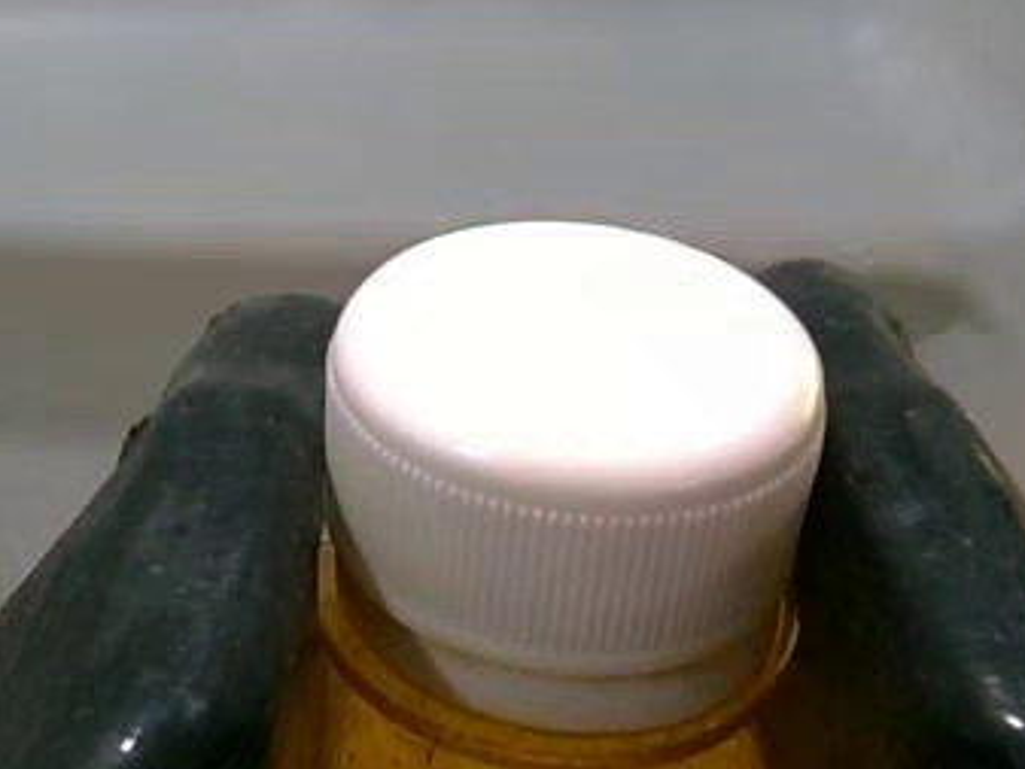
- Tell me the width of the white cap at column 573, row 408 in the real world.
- ~2.6 centimeters
